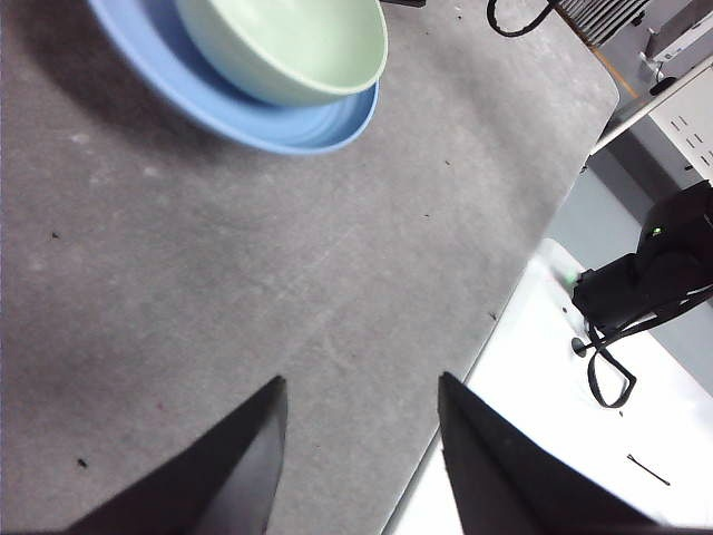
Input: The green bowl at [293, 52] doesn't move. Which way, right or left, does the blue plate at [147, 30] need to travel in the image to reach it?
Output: Right
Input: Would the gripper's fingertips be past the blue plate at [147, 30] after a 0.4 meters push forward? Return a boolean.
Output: True
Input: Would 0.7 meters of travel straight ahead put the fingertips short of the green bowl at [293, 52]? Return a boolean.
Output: False
